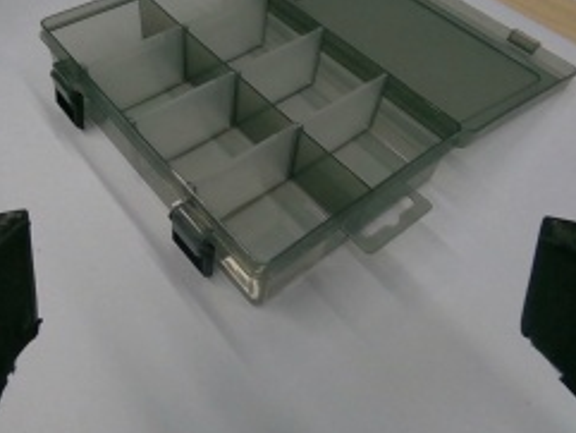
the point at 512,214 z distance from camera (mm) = 289
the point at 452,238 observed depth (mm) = 275
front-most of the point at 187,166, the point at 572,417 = point at 572,417
